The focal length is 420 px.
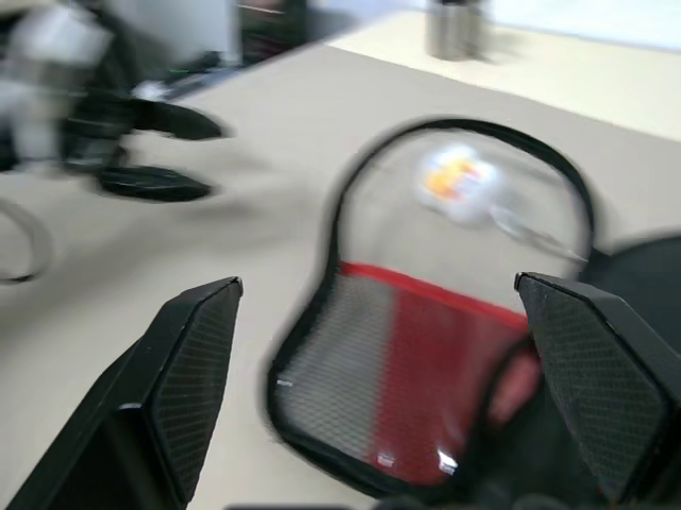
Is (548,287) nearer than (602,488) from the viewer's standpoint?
No

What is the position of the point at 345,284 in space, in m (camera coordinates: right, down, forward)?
(0.006, 0.019, 0.264)

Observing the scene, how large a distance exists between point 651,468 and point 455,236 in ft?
0.84

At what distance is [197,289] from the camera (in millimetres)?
93

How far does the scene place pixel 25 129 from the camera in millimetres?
234

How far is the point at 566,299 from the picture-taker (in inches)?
3.29

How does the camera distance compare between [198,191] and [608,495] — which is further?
[198,191]

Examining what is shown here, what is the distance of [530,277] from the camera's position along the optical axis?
0.10m

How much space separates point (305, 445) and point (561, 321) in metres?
0.15

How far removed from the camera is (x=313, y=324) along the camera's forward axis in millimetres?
247

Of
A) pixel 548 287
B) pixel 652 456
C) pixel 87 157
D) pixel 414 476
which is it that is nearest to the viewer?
pixel 652 456

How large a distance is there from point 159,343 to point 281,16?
3.125 feet

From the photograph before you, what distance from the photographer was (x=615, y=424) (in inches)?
2.69

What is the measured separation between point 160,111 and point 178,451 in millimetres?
298

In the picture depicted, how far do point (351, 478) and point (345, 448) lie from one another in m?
0.01

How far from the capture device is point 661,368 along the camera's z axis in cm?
6.2

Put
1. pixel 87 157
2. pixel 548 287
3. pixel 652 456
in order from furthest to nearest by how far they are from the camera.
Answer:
1. pixel 87 157
2. pixel 548 287
3. pixel 652 456

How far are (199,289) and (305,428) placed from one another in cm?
13.8

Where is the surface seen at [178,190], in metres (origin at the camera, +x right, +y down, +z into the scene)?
(-0.104, -0.042, 0.277)

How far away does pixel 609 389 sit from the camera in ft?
0.23

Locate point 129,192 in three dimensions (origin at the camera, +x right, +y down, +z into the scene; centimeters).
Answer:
(-13.5, -4.0, 27.3)

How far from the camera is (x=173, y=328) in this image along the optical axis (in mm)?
71

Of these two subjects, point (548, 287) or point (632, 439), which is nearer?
point (632, 439)
